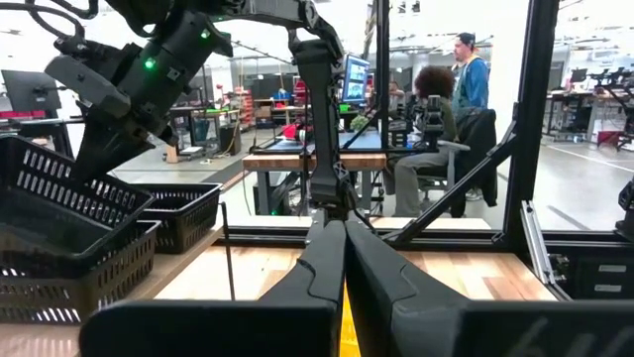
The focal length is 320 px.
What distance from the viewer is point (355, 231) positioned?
0.09m

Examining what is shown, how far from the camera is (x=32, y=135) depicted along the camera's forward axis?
10.648 feet

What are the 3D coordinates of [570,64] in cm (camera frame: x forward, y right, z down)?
(437.1, 346.3, -159.4)

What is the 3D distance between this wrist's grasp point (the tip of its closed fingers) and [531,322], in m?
0.08

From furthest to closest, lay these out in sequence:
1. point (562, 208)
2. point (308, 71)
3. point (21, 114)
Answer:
point (21, 114)
point (562, 208)
point (308, 71)

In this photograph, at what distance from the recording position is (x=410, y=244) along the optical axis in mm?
690

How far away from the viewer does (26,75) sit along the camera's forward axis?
10.671 feet

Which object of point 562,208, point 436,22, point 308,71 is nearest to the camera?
point 308,71

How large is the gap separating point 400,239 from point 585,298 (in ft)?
1.28

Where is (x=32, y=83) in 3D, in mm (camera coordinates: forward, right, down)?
(3302, -2987, -1007)

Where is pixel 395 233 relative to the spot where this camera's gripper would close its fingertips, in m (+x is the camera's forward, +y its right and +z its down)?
(0.587, 0.156, 0.096)

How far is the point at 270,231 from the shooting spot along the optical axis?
30.35 inches

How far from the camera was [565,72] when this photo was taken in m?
4.42

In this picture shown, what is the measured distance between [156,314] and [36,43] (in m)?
5.01

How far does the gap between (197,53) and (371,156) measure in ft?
4.60

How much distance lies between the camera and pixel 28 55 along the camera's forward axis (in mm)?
3509

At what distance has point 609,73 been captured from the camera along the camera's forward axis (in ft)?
13.86

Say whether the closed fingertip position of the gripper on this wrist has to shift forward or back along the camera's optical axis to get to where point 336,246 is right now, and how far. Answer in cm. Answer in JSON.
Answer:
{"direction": "back", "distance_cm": 2.7}

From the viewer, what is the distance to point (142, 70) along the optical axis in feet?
1.05

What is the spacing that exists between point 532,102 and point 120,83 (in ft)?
2.13

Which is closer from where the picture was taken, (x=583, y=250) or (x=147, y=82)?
(x=147, y=82)

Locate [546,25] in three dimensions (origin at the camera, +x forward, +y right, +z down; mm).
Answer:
(549, 394, -269)

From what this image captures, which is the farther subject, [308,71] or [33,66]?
[33,66]

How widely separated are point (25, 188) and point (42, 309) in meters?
0.16

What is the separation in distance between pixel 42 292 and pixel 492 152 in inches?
27.59

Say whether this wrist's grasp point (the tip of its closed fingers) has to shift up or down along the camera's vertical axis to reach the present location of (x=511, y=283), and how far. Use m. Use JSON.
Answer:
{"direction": "down", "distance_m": 0.162}

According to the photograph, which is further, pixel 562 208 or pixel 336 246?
pixel 562 208
